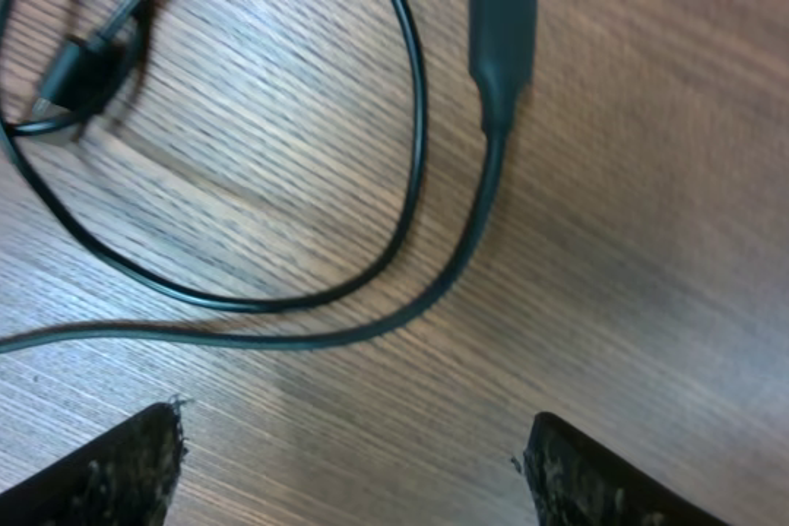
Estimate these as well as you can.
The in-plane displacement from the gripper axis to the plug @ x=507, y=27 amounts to 3.6 centimeters right and 7.4 centimeters up.
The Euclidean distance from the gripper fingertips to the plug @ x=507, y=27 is 9.9 centimeters.
